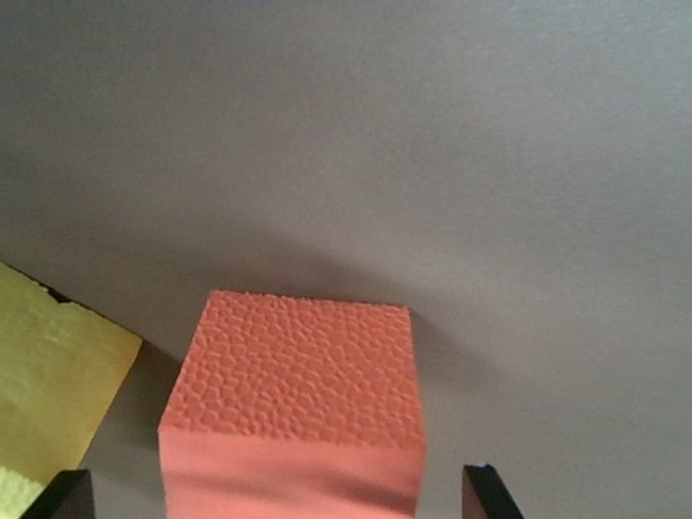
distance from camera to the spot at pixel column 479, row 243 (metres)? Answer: 0.176m
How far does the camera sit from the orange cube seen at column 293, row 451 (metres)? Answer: 0.135m
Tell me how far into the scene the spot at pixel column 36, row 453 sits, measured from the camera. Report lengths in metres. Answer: 0.143m
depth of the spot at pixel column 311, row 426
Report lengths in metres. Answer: 0.137m
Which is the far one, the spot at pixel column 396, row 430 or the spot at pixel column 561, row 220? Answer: the spot at pixel column 561, row 220
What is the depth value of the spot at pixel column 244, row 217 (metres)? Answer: 0.174m
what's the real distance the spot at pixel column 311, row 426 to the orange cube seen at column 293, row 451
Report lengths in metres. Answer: 0.007m
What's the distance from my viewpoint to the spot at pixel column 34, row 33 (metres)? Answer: 0.151m
